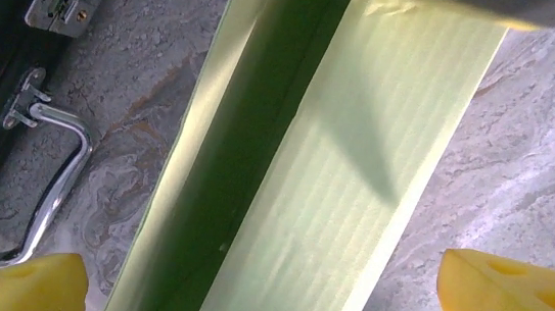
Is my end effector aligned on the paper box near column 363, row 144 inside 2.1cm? No
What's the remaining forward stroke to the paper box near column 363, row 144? About 11mm
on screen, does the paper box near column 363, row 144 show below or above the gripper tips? Above
